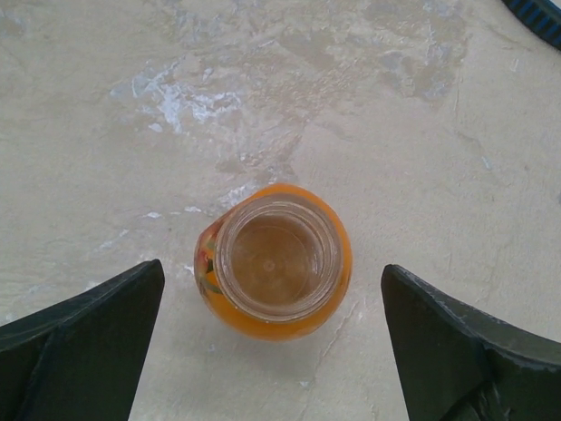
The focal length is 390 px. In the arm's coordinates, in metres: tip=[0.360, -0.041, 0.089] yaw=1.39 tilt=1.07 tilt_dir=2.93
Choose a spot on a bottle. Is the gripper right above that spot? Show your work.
Bottle: at (273, 250)
Going straight down, the gripper lands at: (271, 271)
Offset right in the picture ≈ -0.001 m
Offset up in the picture ≈ 0.004 m
Picture right, in the arm's axes = (cos(yaw), sin(yaw)) = (cos(1.39), sin(1.39)) = (0.180, 0.984)
Picture up, in the arm's axes = (-sin(yaw), cos(yaw)) = (-0.984, 0.180)
Move = offset right × picture right + offset up × picture up = -0.001 × (0.180, 0.984) + 0.004 × (-0.984, 0.180) = (-0.004, 0.000) m
New position = tip + move = (0.360, -0.041) + (-0.004, 0.000) = (0.356, -0.041) m
Length of the move = √((-0.004)² + 0.000²) = 0.004 m
Lined up (within 0.02 m)? 0.004 < 0.02, so yes
